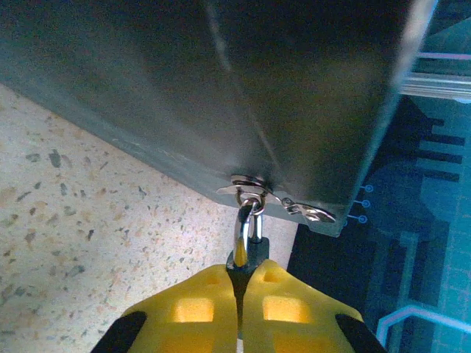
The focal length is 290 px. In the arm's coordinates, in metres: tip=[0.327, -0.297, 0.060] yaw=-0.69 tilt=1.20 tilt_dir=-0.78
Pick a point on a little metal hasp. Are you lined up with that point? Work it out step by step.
Little metal hasp: pixel (250, 188)
Where the gripper would land if lowered vertically: (120, 241)
Gap right in the image ≈ 0.021 m
Gap up in the image ≈ 0.021 m
Image right, in the arm's axes = (cos(yaw), sin(yaw)) = (cos(-0.69), sin(-0.69)) = (0.771, -0.637)
Image up, in the arm's axes = (-sin(yaw), cos(yaw)) = (0.637, 0.771)
Move = gap right * image right + gap up * image up = 0.021 * (0.771, -0.637) + 0.021 * (0.637, 0.771) = (0.030, 0.003) m
New position = tip + move = (0.327, -0.297) + (0.030, 0.003) = (0.357, -0.294) m
Length of the move = sqrt(0.030^2 + 0.003^2) = 0.030 m
Lined up (within 0.02 m)? 0.030 >= 0.02, so no
